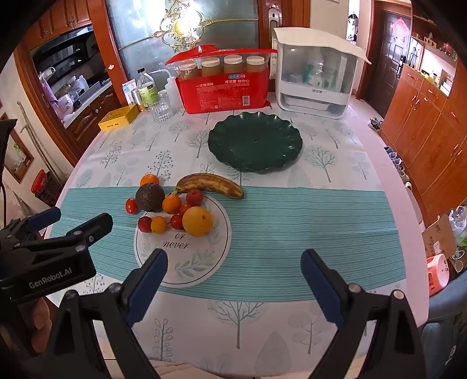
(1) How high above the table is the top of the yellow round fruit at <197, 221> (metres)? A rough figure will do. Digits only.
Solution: 0.05
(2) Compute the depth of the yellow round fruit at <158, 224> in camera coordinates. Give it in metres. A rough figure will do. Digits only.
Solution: 0.32
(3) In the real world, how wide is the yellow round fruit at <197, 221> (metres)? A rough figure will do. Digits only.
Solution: 0.05
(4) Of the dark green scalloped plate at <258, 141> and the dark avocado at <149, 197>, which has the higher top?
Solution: dark avocado
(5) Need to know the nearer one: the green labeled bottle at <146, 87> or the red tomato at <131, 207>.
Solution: red tomato
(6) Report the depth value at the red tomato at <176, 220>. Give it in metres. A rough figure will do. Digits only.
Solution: 0.32
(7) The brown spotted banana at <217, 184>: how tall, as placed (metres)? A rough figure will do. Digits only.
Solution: 0.03
